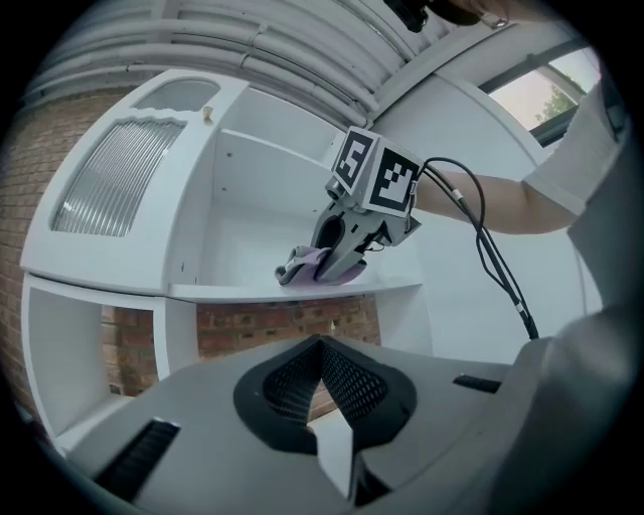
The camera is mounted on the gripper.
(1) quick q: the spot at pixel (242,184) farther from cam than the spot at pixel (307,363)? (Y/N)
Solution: Y
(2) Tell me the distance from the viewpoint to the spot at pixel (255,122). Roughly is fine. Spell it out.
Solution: four hundred twenty-eight millimetres
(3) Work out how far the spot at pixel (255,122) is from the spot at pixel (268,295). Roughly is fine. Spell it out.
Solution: six hundred twenty-nine millimetres
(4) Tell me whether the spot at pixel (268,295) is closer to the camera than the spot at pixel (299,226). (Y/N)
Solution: Y
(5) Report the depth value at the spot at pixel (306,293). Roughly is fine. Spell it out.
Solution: two hundred thirty-five millimetres
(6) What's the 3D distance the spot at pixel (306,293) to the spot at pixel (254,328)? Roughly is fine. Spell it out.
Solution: three hundred thirty-two millimetres
